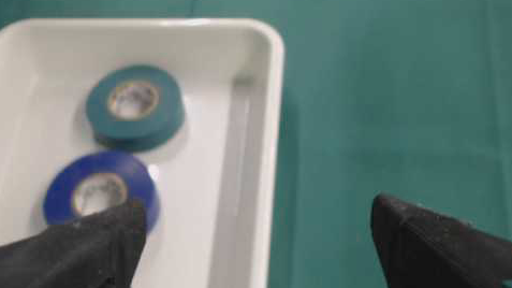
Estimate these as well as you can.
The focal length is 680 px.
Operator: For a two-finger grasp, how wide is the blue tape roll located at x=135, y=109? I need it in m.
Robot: 0.067 m.
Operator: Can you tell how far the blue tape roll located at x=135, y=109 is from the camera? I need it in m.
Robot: 0.500 m.
